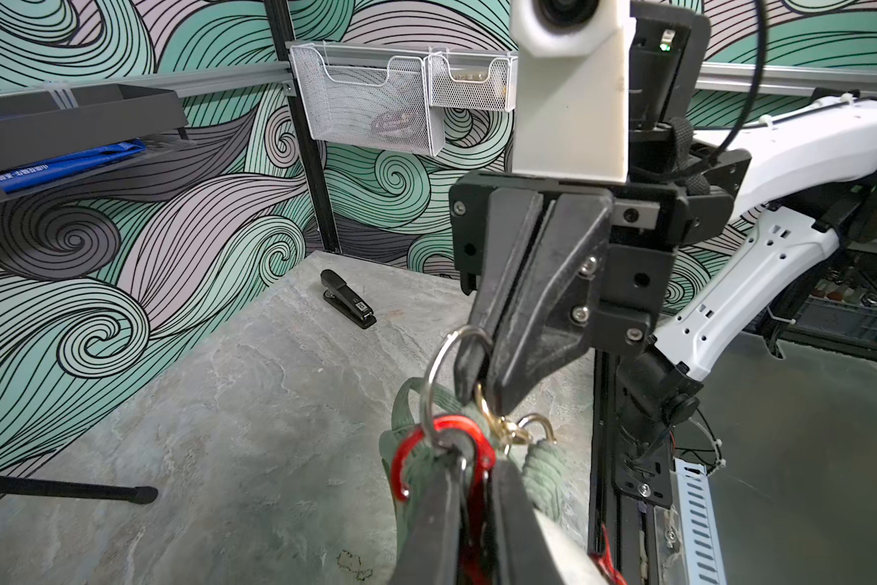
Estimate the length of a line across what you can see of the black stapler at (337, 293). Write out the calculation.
Real span ~ 15.0 cm
Endpoints: (320, 275), (370, 326)
Span in the image = sqrt((370 - 320)**2 + (326 - 275)**2) = 71 px
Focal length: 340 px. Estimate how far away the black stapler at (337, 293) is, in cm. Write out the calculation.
Distance from the camera = focal length * real span / span in the image = 340 * 15.0 / 71 = 71.8 cm
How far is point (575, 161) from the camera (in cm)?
14.2
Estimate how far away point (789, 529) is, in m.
0.42
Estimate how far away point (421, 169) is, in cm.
75.6
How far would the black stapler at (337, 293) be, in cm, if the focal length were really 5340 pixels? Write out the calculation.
Distance from the camera = focal length * real span / span in the image = 5340 * 15.0 / 71 = 1128.2 cm
